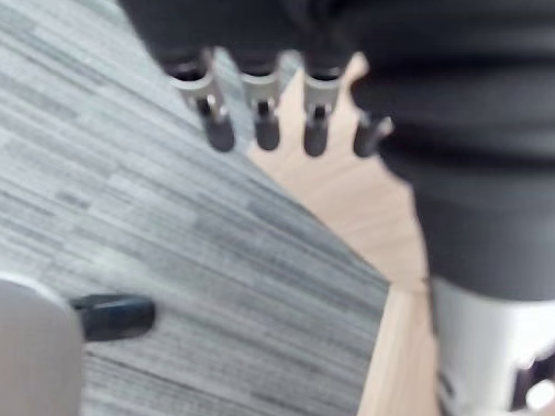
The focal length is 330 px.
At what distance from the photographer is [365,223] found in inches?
21.10

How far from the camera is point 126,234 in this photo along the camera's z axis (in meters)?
0.558

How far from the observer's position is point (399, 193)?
1.390 feet

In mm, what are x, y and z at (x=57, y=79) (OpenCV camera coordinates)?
(-363, -214, 576)

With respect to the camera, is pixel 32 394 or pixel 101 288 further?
pixel 101 288

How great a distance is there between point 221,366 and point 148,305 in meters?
0.156

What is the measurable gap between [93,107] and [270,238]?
1.246ft

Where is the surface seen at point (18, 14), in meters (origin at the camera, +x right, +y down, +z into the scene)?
(-0.431, -0.323, 0.578)

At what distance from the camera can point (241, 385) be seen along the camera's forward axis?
0.564 metres

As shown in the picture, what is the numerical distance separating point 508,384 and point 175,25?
0.124 m

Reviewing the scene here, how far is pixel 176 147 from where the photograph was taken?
0.617 meters

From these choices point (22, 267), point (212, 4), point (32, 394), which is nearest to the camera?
point (212, 4)

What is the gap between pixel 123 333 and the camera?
1.676 ft

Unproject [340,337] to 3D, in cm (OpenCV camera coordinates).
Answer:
(12.3, 25.4, 64.5)

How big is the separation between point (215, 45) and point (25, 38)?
0.691m

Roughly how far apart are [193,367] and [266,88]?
0.531 metres

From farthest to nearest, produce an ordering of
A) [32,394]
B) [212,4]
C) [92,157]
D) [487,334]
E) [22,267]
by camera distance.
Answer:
1. [92,157]
2. [22,267]
3. [32,394]
4. [487,334]
5. [212,4]

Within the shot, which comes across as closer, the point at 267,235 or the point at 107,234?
the point at 107,234

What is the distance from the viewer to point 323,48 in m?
0.060

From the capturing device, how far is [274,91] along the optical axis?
0.135m

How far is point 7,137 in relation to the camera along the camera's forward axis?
0.532 metres

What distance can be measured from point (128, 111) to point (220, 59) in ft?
0.714

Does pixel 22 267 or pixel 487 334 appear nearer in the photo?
pixel 487 334
